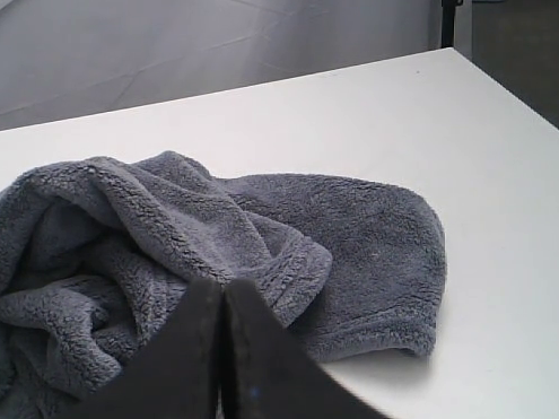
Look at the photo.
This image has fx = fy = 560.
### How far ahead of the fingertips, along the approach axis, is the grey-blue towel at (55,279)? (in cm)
17.3 centimetres

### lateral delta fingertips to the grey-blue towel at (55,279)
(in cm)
left by 8.7 centimetres

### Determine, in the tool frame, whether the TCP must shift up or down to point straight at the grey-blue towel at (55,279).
down

